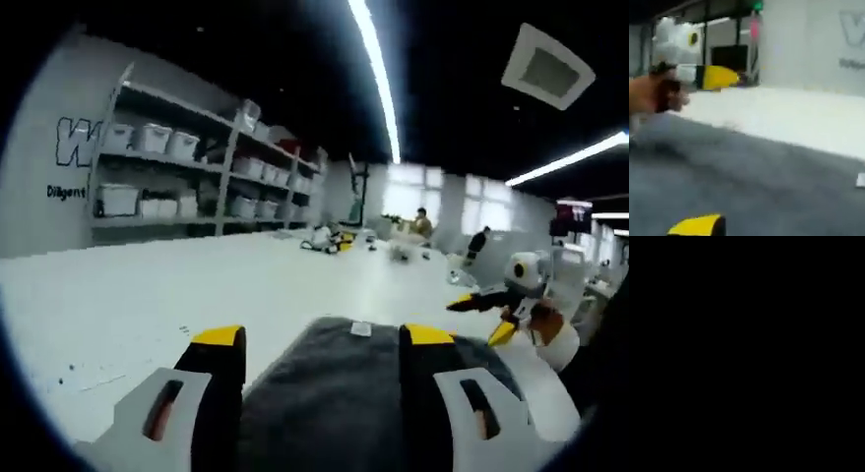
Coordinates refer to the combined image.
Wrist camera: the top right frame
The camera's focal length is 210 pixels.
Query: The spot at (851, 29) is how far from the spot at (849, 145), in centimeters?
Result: 249.7 centimeters
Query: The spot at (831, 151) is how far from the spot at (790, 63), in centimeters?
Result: 255.1 centimeters
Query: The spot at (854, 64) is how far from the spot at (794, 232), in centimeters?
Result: 265.1 centimeters
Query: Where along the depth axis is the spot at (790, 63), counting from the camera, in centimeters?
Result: 273.7 centimeters
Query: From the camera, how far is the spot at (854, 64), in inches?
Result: 93.0 inches
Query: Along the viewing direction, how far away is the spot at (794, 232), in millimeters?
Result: 174 millimeters
